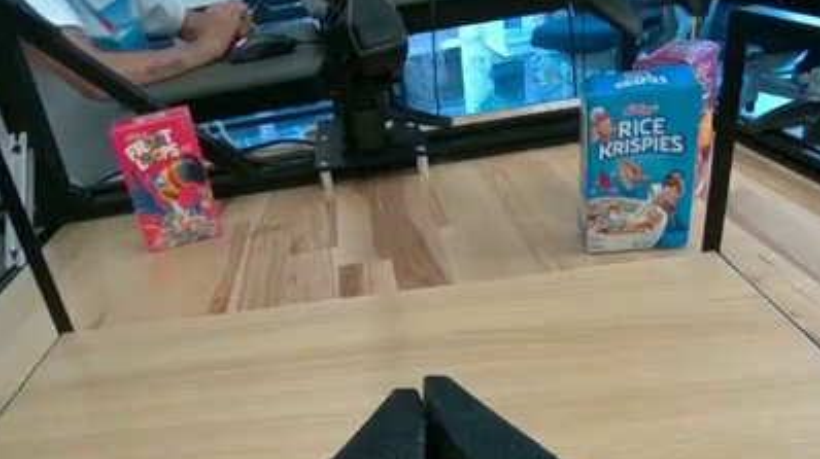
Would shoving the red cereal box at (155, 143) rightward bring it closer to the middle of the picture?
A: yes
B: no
A
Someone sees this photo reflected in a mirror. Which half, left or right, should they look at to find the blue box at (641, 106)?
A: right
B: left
B
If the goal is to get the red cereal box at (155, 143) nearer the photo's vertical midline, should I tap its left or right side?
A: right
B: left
B
